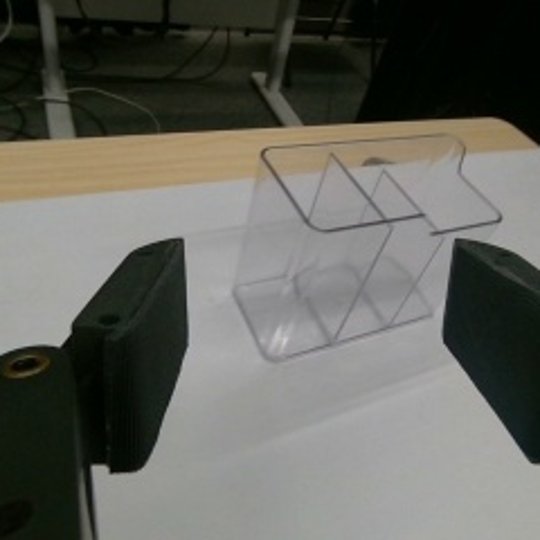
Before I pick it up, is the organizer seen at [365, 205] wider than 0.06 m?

Yes.

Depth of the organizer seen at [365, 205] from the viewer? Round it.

Somewhere near 10 in.

